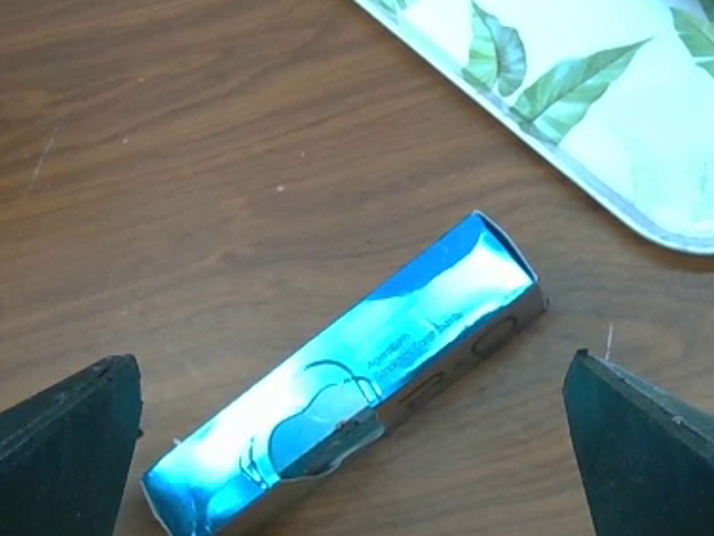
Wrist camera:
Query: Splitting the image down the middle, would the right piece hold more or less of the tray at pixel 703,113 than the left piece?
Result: more
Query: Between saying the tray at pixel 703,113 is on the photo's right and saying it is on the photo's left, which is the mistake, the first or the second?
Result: the second
